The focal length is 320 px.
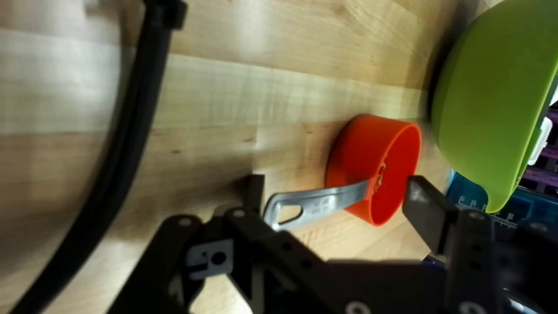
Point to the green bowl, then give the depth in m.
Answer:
(488, 95), 0.251 m

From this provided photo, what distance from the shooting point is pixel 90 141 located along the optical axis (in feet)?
0.324

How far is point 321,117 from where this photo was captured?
0.186 metres

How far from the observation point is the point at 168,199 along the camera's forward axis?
4.90 inches

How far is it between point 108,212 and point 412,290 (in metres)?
0.094

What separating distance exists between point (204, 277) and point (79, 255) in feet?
0.134

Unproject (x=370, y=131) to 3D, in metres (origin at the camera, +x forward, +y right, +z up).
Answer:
(0.196, 0.056, 0.015)

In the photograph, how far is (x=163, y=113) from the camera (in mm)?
113

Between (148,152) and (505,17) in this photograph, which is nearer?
(148,152)

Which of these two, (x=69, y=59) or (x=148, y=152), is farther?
(x=148, y=152)

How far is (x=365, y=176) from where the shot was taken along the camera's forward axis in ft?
0.608

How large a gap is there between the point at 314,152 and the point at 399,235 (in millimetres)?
258

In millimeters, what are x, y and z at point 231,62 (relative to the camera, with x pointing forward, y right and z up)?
(128, -19, 38)

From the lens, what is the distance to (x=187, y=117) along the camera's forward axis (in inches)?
4.75

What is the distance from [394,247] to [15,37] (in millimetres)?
403

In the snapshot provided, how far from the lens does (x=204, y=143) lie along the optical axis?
13.0 centimetres

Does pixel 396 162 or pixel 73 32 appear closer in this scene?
pixel 73 32

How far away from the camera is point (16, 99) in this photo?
3.32 inches
